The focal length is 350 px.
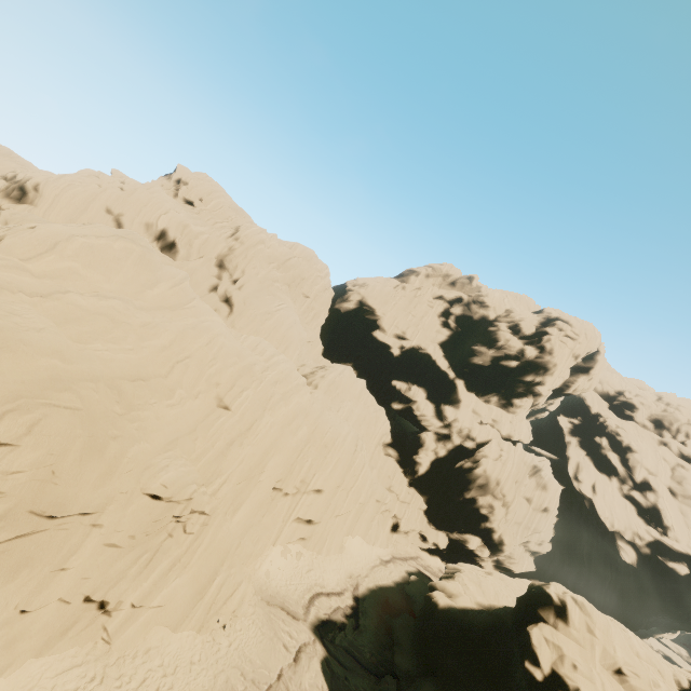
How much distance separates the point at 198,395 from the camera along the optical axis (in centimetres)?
2347

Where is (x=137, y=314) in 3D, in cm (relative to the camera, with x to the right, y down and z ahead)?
(-1228, -182, 2041)

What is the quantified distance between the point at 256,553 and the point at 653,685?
2249 centimetres

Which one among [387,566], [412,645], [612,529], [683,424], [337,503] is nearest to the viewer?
[412,645]

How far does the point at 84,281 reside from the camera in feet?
60.9

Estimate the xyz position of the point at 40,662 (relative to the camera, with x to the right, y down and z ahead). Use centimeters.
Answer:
(-1181, 1227, 1338)

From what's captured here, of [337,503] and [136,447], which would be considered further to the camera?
[337,503]

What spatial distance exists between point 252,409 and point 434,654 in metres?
19.9

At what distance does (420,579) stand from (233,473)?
84.2ft

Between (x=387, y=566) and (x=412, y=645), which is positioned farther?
(x=387, y=566)

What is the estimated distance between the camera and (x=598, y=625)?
18.3 m

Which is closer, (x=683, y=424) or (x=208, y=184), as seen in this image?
(x=208, y=184)

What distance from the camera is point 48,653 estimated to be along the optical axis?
45.0ft

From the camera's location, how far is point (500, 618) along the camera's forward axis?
20891 mm

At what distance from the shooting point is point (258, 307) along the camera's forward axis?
36.8 meters

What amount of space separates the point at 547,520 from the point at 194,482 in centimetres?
4755

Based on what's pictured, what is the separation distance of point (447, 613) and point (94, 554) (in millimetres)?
21440

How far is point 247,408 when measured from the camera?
24.4 metres

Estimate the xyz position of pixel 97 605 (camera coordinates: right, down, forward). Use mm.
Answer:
(-11004, 11532, 15344)

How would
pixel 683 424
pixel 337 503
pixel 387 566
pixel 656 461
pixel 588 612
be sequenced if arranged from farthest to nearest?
pixel 683 424, pixel 656 461, pixel 387 566, pixel 337 503, pixel 588 612

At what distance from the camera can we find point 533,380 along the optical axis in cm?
4738

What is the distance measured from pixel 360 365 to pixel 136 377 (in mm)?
38253

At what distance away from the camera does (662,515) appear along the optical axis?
4653 centimetres
